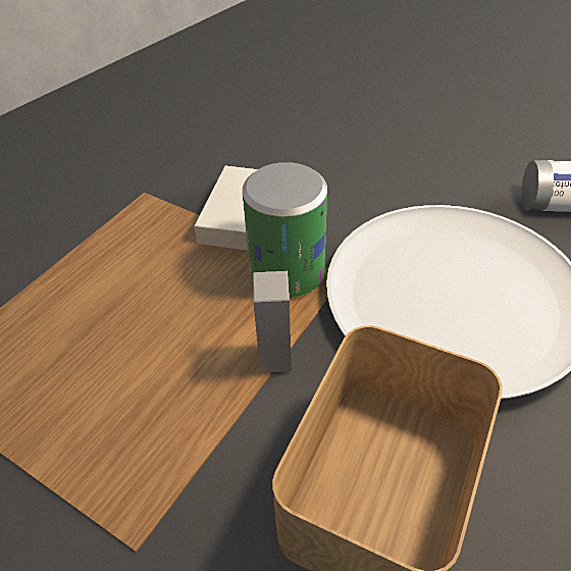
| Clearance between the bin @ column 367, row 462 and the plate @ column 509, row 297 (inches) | 0.2 |
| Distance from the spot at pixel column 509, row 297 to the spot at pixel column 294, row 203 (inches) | 9.0 |
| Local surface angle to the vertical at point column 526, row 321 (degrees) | 90 |
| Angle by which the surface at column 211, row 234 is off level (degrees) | 89 |
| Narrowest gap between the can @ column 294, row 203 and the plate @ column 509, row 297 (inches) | 0.2 |
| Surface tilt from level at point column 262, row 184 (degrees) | 0 |
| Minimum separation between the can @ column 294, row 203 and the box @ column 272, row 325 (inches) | 2.0 |
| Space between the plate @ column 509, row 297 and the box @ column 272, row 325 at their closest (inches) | 1.7 |
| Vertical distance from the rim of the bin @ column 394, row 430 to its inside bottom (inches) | 3.2 |
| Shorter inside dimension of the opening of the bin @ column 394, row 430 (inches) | 4.3 |
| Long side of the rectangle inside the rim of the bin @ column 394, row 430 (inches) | 5.8 |
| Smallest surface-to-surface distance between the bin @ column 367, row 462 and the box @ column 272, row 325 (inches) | 1.9 |
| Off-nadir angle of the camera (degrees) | 43 |
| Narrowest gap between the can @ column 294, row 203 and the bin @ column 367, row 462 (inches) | 4.3 |
